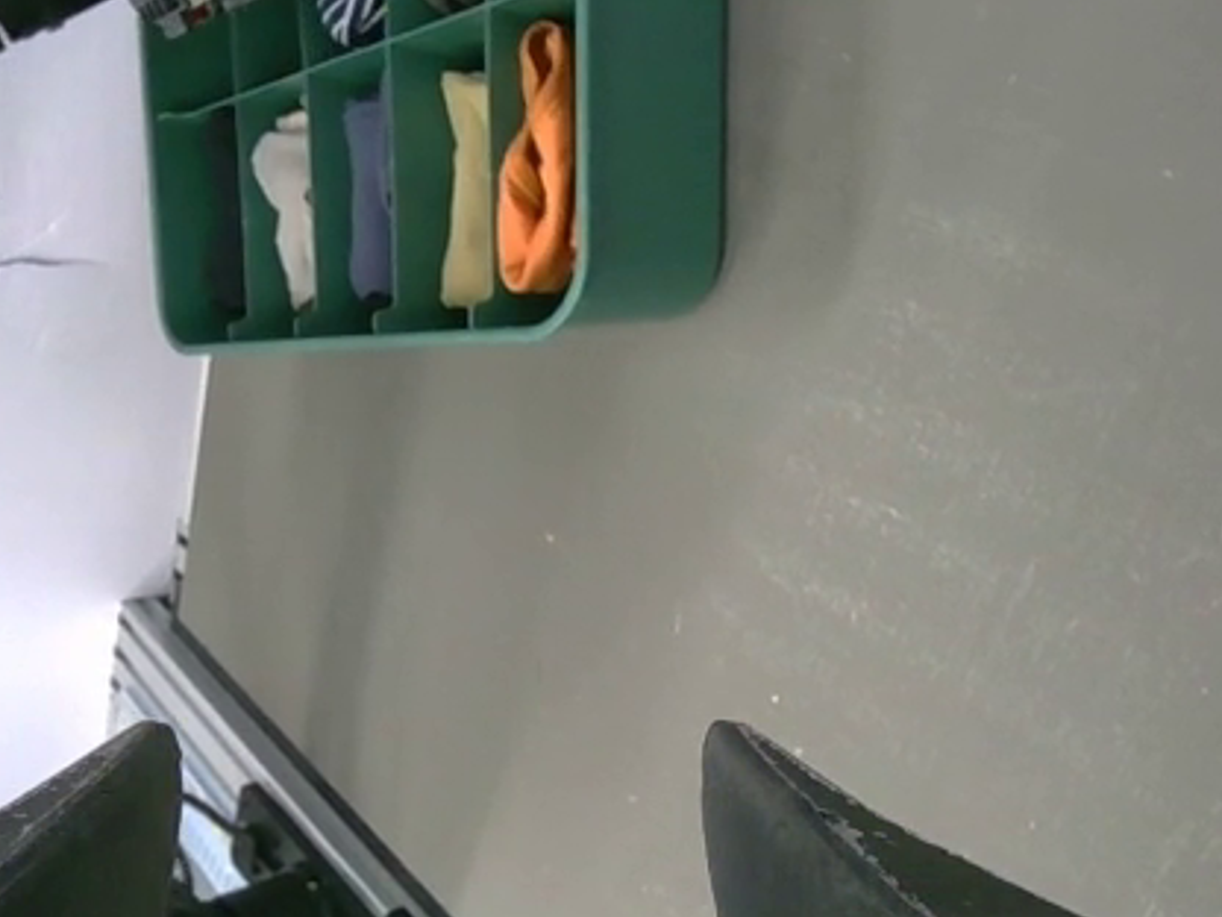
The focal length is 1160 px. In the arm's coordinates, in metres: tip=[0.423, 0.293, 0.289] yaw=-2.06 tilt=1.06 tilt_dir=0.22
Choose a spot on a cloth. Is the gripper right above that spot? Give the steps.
Cloth: pixel (539, 166)
Spot straight below the gripper: (1168, 569)
Offset right in the image ~ -0.194 m
Offset up in the image ~ 0.129 m
Image right, in the arm's axes = (cos(yaw), sin(yaw)) = (cos(-2.06), sin(-2.06)) = (-0.470, -0.883)
Image up, in the arm's axes = (-sin(yaw), cos(yaw)) = (0.883, -0.470)
Move = offset right * image right + offset up * image up = -0.194 * (-0.470, -0.883) + 0.129 * (0.883, -0.470) = (0.205, 0.111) m
Target = tip + move = (0.423, 0.293) + (0.205, 0.111) = (0.628, 0.404) m
Distance to move = sqrt(0.205**2 + 0.111**2) = 0.233 m
Lined up (within 0.02 m)? 0.233 >= 0.02, so no
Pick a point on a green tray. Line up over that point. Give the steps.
Green tray: pixel (641, 4)
Spot straight below the gripper: (1168, 569)
Offset right in the image ~ -0.150 m
Offset up in the image ~ 0.174 m
Image right, in the arm's axes = (cos(yaw), sin(yaw)) = (cos(-2.06), sin(-2.06)) = (-0.470, -0.883)
Image up, in the arm's axes = (-sin(yaw), cos(yaw)) = (0.883, -0.470)
Move = offset right * image right + offset up * image up = -0.150 * (-0.470, -0.883) + 0.174 * (0.883, -0.470) = (0.224, 0.051) m
Target = tip + move = (0.423, 0.293) + (0.224, 0.051) = (0.647, 0.344) m
Distance to move = sqrt(0.224**2 + 0.051**2) = 0.230 m
Lined up already (within 0.02 m)? 0.230 >= 0.02, so no
